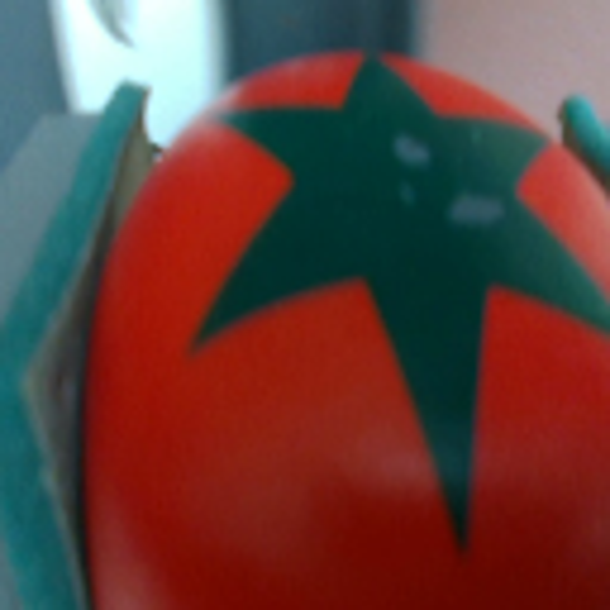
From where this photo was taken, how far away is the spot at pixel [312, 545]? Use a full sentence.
In this image, the depth of the spot at pixel [312, 545] is roughly 1.8 inches.
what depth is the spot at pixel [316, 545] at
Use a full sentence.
The spot at pixel [316, 545] has a depth from the camera of 1.8 inches.
